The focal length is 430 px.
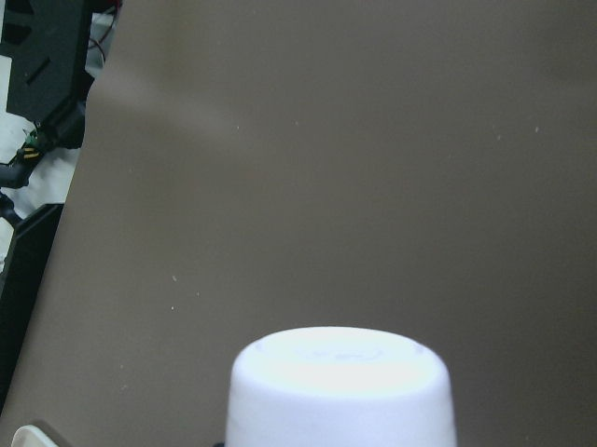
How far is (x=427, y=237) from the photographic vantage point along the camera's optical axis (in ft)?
1.309

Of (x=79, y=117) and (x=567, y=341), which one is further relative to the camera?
(x=79, y=117)

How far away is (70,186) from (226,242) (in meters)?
0.250

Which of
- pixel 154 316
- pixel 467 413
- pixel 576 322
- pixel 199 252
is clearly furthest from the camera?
pixel 154 316

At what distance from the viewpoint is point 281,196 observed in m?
0.456

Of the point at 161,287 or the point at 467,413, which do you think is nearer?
the point at 467,413

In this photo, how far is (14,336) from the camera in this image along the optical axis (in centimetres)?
62.2

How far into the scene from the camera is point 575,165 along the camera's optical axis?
13.76 inches

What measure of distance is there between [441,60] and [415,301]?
0.220 metres

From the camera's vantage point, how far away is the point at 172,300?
52.1 centimetres

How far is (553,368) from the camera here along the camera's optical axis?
1.193ft

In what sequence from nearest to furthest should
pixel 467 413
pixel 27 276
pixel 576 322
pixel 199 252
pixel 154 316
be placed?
1. pixel 576 322
2. pixel 467 413
3. pixel 199 252
4. pixel 154 316
5. pixel 27 276

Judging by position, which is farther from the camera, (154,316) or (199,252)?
(154,316)

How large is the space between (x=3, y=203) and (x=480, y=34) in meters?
0.749

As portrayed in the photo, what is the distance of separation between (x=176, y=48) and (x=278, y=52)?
13.0 centimetres

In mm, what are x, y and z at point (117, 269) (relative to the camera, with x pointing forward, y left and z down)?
(553, 232, 56)

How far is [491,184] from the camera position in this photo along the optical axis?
1.231 ft

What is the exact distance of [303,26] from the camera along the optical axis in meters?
0.434

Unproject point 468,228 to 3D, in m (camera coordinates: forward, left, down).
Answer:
(0.384, -0.150, 0.002)

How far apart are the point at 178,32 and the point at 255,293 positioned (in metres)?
0.309

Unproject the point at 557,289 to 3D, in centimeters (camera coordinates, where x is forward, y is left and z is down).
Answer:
(36.0, -21.5, 5.3)

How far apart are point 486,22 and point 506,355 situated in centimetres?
28.7

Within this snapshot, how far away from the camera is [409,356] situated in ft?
0.308
